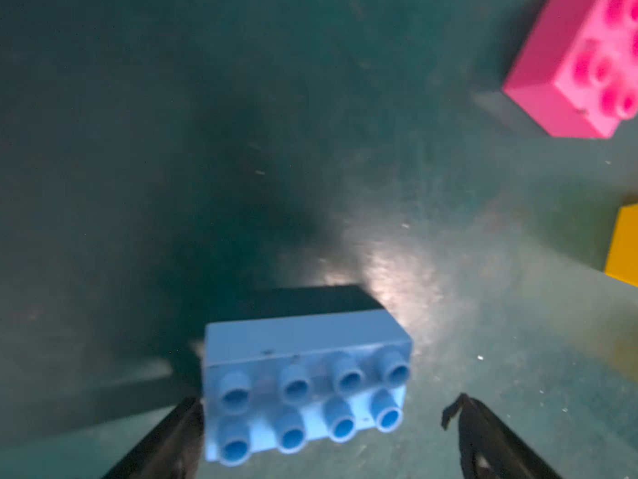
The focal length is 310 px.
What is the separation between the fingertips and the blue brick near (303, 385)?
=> 18 mm
